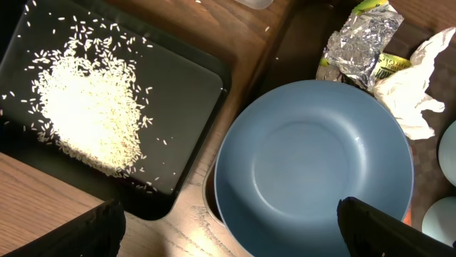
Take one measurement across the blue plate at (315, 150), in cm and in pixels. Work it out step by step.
Physical span ≈ 19.8 cm
Edge pixels: (216, 168), (412, 168)
Apparent span = 412 − 216 = 196 px
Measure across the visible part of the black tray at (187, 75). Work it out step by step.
Physical span ≈ 20.7 cm
Edge pixels: (54, 175), (129, 15)
Apparent span = √((129 − 54)² + (175 − 15)²) = 177 px
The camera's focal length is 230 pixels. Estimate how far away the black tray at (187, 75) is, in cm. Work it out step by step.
Depth = focal length × physical span ÷ apparent span = 230 × 20.7 ÷ 177 = 26.9 cm
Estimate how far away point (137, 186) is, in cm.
28.1
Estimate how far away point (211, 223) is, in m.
0.288
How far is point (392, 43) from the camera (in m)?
0.270
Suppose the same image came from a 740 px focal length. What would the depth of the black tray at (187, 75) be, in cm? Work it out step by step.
Depth = focal length × physical span ÷ apparent span = 740 × 20.7 ÷ 177 = 86.5 cm
